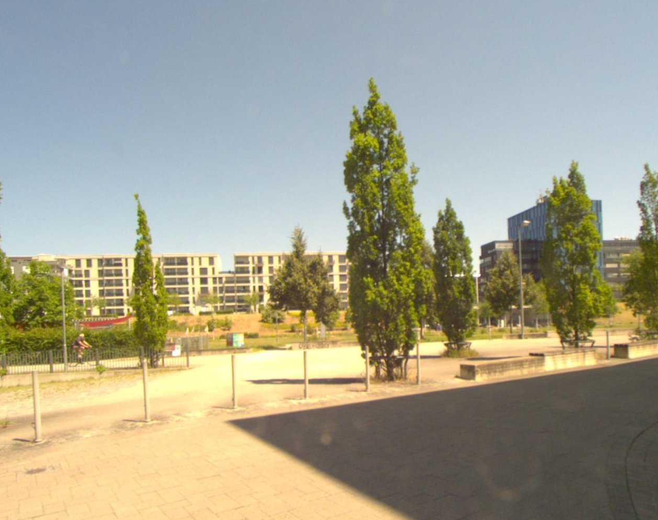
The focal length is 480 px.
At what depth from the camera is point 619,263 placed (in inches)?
1414

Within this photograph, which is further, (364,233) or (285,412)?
(364,233)

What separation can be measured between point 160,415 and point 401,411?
4513 mm

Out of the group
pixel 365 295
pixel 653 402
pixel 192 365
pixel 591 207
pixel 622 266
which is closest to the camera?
pixel 653 402

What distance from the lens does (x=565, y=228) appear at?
17158mm

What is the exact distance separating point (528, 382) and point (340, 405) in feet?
18.3

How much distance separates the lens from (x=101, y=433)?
24.2 feet

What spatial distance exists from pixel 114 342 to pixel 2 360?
26302 mm

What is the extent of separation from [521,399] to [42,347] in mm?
29694

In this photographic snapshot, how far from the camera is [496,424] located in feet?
22.2

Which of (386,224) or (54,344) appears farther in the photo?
(54,344)

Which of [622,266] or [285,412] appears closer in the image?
[285,412]

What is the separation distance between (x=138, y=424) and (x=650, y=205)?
23.3m

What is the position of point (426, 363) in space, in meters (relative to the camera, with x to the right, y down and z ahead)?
(4.25, 4.40, 19.84)

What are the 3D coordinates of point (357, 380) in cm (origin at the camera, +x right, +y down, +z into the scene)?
(80, 321, 1232)

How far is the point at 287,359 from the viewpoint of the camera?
23.7 meters

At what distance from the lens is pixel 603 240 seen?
16.7 meters

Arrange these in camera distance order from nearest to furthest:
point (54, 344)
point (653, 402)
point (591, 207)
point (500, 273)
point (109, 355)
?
1. point (653, 402)
2. point (591, 207)
3. point (54, 344)
4. point (109, 355)
5. point (500, 273)

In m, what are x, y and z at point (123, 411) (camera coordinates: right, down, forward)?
(-4.17, 3.11, 9.59)

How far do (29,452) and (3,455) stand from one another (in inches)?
13.8

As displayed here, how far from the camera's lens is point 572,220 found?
17.2m

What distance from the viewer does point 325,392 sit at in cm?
1092

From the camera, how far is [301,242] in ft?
109
